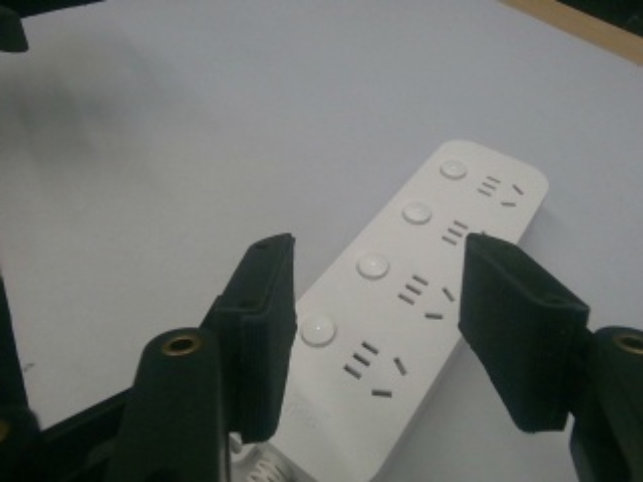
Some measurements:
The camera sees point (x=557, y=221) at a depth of 26.7 centimeters.
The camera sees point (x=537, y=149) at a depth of 31.1 centimeters.
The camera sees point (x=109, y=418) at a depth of 6.3 centimeters.
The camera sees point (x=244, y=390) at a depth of 7.3 centimeters.
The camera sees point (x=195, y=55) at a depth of 40.7 centimeters.
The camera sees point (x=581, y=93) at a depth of 35.7 centimeters.
